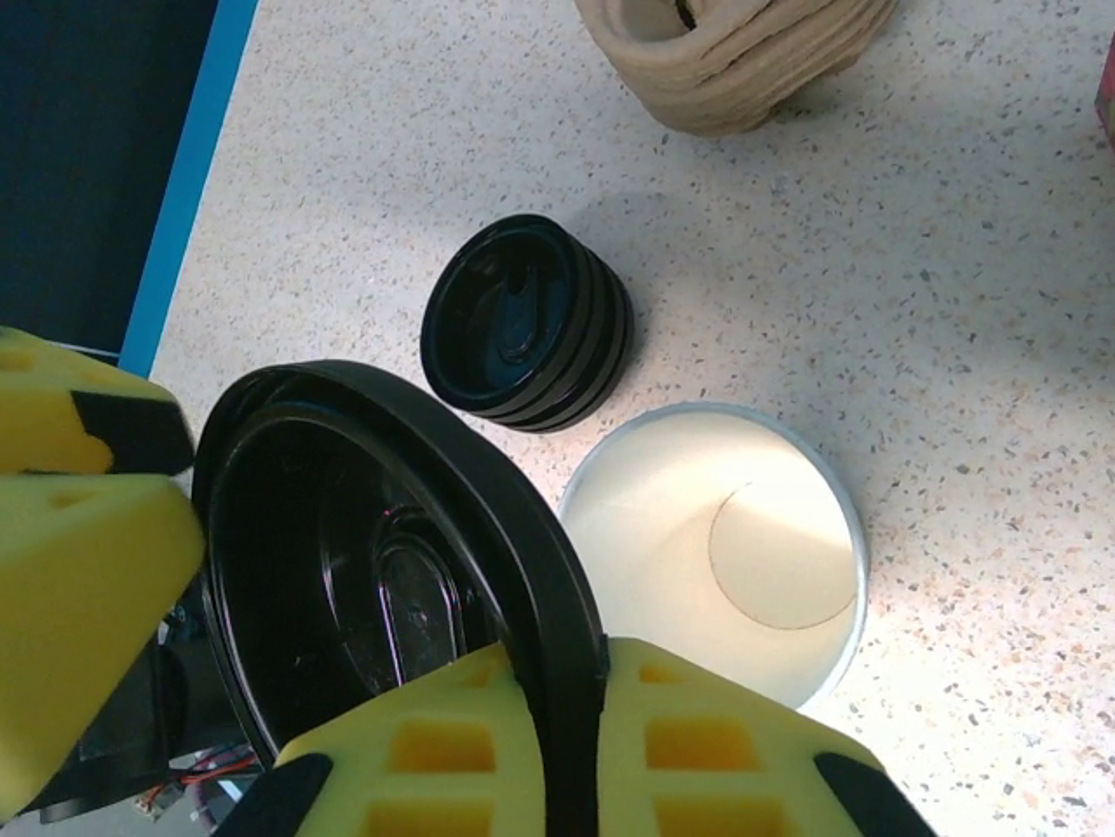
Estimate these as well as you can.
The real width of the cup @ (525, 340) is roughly 97 millimetres.
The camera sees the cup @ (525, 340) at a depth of 299 millimetres.
